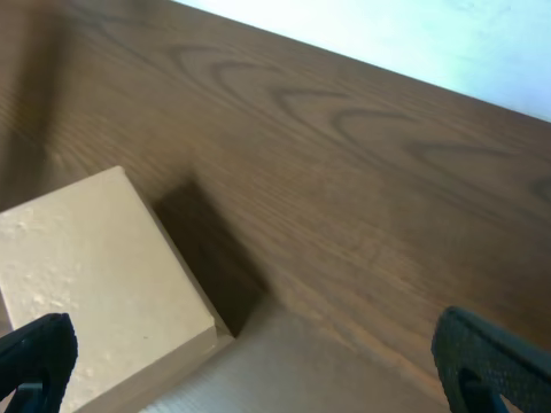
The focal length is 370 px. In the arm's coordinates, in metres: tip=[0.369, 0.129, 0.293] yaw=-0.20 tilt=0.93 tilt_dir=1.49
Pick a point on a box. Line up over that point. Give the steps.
Box: pixel (88, 264)
Going straight down, the gripper lands at: (301, 388)
Gap right in the picture: about -0.172 m
Gap up in the picture: about 0.093 m
Picture right, in the arm's axes = (cos(yaw), sin(yaw)) = (cos(-0.20), sin(-0.20)) = (0.980, -0.199)
Picture up, in the arm's axes = (-sin(yaw), cos(yaw)) = (0.199, 0.980)
Move = gap right * picture right + gap up * picture up = -0.172 * (0.980, -0.199) + 0.093 * (0.199, 0.980) = (-0.150, 0.125) m
Goal = tip + move = (0.369, 0.129) + (-0.150, 0.125) = (0.219, 0.254) m
Distance to move = sqrt((-0.150)^2 + 0.125^2) = 0.195 m
Lined up already (within 0.02 m)? 0.195 >= 0.02, so no
